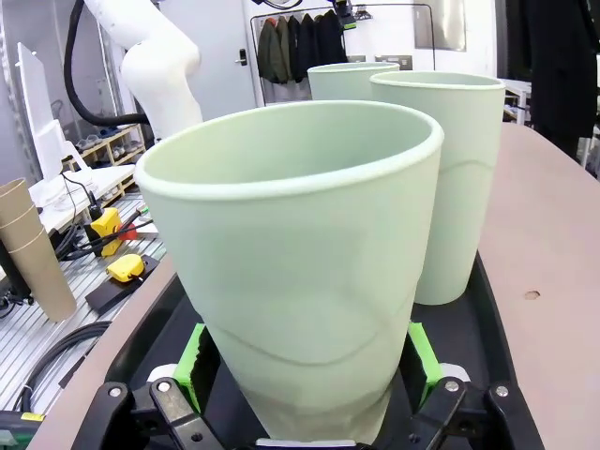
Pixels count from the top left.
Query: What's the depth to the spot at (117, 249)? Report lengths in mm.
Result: 659mm, roughly.
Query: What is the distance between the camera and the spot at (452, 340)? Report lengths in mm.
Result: Around 209mm.
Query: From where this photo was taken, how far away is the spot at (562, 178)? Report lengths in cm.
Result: The depth is 40.1cm.
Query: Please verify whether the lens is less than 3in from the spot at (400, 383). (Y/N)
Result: N
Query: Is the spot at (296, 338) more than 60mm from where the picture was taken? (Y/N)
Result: Y
